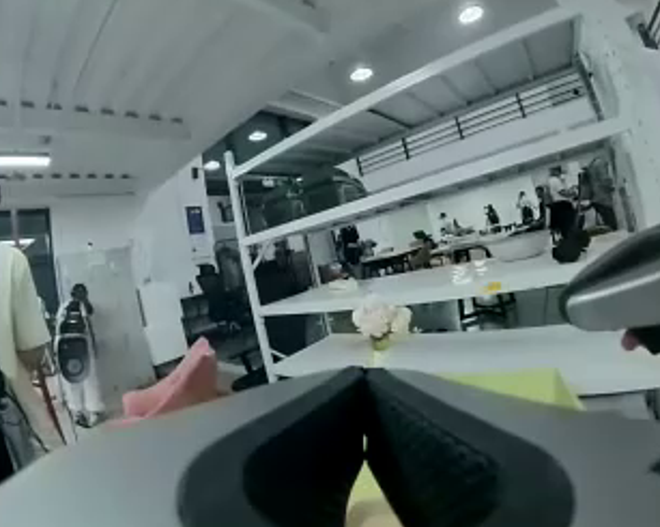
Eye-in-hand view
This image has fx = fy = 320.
The camera sees point (375, 59) at a depth of six hundred sixteen centimetres.
In this image, the depth of point (486, 147) is roughly six hundred twenty centimetres.
From the lens, point (183, 194) is about five hundred centimetres away.
Point (59, 78) is at a depth of one hundred seventy-nine centimetres.
Relative to the camera, point (650, 276) sits at a depth of thirteen centimetres.
Of point (112, 323) and point (555, 332), nearest the camera position is point (555, 332).
